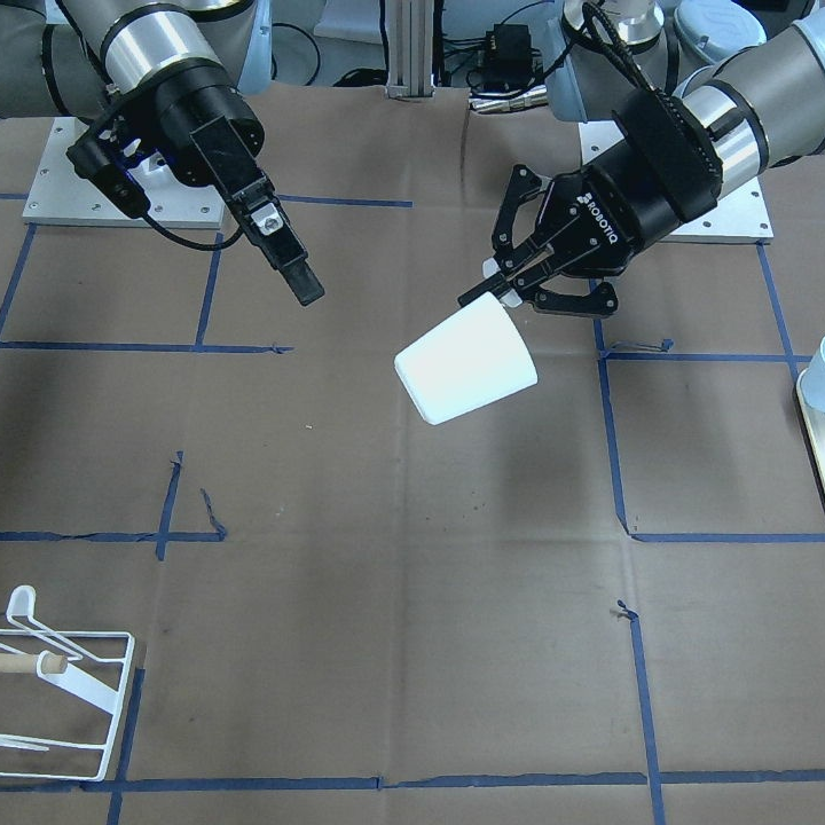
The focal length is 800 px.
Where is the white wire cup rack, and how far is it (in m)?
(68, 723), 0.745 m
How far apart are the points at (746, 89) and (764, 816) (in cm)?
62.8
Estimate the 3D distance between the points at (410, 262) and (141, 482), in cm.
42.8
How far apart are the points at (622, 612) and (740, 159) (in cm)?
46.8
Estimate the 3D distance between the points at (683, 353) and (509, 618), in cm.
40.2
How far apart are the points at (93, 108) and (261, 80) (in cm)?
31.0
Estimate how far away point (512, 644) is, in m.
0.80
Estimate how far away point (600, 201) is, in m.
0.57
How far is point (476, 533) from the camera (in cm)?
85.9
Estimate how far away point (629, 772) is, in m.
0.75
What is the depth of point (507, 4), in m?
2.40
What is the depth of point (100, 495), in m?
0.86
